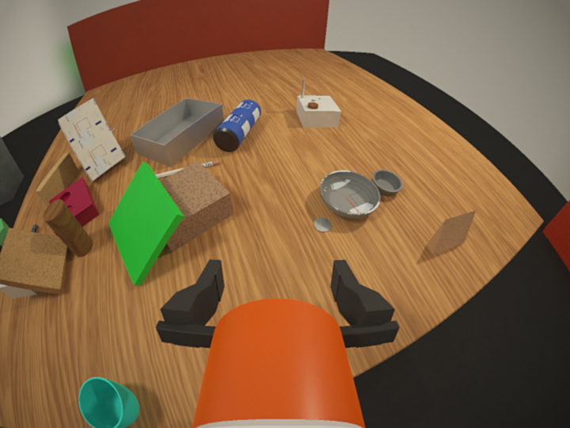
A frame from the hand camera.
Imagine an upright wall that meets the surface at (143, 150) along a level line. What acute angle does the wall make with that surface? 0°
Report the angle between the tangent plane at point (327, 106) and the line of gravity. 89°
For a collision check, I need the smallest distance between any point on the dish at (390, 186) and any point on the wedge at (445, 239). 9.6 cm
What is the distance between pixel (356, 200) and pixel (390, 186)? 8.0 cm
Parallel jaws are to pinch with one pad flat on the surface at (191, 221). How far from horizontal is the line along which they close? 1°
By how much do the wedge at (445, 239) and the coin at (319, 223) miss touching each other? 15.0 cm
